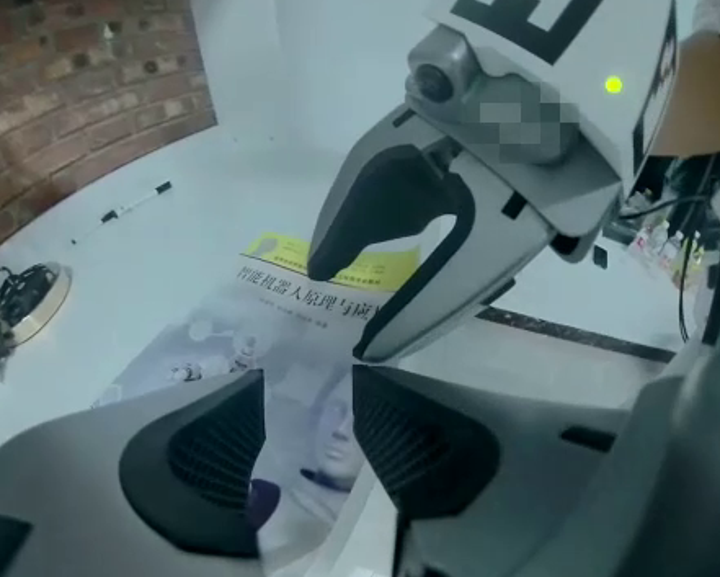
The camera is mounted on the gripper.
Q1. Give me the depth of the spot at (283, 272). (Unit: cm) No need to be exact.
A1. Close to 22 cm.

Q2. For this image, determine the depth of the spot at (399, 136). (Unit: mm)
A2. Somewhere near 123 mm.

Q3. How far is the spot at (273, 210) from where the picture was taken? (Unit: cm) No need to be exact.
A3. Its depth is about 33 cm.

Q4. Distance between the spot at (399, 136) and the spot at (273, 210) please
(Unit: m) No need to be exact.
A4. Around 0.26 m.

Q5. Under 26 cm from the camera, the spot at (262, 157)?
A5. No

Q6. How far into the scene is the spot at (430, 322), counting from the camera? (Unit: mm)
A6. Around 118 mm.

